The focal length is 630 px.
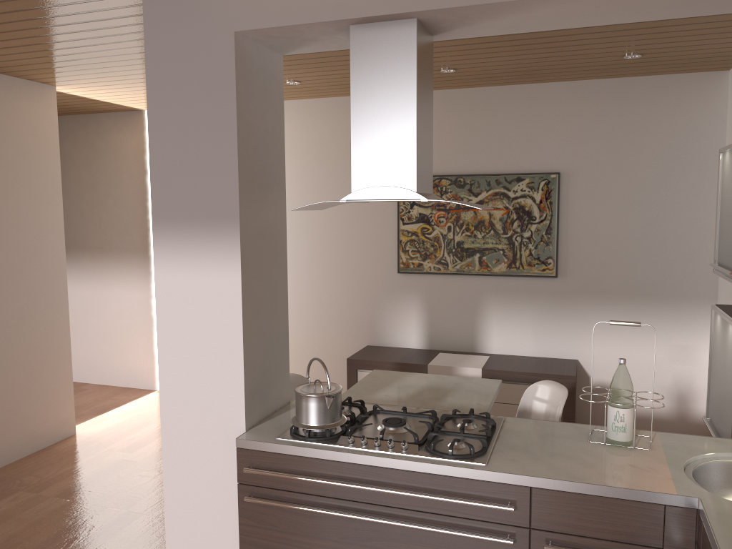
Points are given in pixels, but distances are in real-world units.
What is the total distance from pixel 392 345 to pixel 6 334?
2897 millimetres

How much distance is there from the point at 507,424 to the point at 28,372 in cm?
365

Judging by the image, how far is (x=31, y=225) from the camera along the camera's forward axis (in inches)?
181

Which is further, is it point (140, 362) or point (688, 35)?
point (140, 362)

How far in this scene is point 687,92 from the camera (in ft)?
14.7

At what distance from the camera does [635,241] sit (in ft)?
15.3

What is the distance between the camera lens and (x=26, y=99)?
14.8ft

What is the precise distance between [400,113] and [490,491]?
1332mm

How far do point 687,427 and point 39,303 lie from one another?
4.87 meters

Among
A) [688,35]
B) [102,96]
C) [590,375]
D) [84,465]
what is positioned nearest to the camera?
[688,35]

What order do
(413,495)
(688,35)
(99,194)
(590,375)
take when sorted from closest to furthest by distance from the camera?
1. (413,495)
2. (688,35)
3. (590,375)
4. (99,194)

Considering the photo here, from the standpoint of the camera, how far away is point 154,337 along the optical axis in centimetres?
618

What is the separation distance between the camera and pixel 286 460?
236 centimetres

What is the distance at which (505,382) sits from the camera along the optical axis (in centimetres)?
458

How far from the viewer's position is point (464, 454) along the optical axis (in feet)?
7.26

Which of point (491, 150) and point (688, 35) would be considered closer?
point (688, 35)

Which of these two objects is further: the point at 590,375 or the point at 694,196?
the point at 590,375

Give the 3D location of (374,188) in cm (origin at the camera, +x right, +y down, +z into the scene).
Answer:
(3, -31, 229)

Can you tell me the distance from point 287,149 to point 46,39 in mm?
2328

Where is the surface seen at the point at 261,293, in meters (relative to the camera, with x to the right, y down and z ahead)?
(-0.43, 0.08, 2.60)

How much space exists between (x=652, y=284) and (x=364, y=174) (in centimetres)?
320

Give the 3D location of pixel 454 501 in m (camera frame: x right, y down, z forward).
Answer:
(0.30, 0.76, 2.13)

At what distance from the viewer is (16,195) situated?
4.46 m
